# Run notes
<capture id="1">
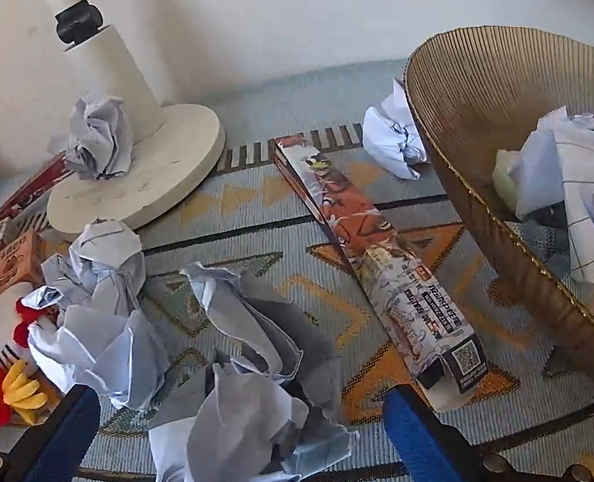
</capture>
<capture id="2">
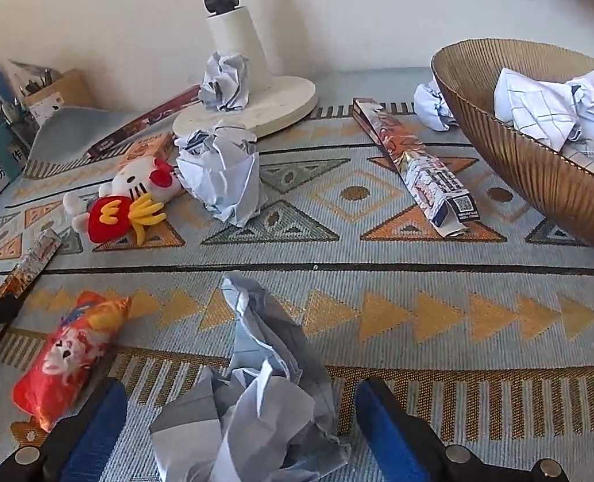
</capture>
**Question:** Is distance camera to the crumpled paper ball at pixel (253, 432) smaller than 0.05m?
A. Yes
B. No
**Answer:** B.

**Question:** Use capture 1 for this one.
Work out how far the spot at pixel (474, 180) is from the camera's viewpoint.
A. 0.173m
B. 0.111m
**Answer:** A.

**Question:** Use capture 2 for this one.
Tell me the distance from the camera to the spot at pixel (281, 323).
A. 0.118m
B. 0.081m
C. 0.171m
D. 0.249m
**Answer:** A.

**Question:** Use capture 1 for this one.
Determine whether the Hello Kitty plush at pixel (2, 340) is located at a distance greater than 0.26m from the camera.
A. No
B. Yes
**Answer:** A.

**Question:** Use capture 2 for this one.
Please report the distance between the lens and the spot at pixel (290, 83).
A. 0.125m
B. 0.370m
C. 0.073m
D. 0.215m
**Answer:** B.

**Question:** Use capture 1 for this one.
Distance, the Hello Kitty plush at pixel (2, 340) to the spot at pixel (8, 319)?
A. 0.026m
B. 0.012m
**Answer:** B.

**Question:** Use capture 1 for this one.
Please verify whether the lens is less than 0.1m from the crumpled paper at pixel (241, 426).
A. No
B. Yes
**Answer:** B.

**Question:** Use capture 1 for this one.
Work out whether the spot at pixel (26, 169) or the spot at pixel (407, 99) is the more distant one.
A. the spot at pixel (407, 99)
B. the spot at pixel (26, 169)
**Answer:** B.

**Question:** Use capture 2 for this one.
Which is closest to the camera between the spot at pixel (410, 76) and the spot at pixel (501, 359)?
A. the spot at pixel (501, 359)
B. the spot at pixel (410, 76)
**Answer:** A.

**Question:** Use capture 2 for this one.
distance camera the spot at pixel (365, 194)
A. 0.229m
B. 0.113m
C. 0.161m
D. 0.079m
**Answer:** A.

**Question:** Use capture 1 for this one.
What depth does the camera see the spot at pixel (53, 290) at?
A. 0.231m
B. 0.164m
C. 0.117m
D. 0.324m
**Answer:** C.

